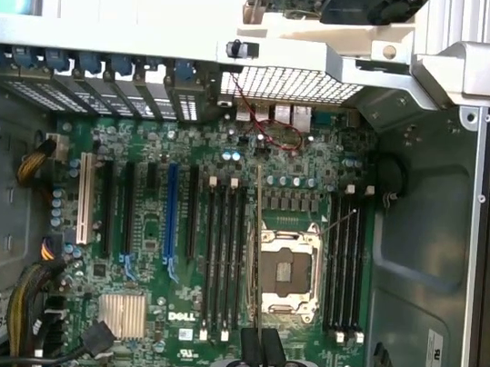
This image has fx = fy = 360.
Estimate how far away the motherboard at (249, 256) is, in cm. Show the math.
Physical size: about 30.0 cm
Edge pixels: (72, 261), (370, 253)
Size in pixels = sqrt((370 - 72)^2 + (261 - 253)^2) = 298 px
Depth = focal length * physical size / size in pixels = 360 * 30.0 / 298 = 36.2 cm
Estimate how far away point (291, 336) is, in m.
0.37
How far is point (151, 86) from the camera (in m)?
0.25
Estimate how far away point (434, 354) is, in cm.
26.2
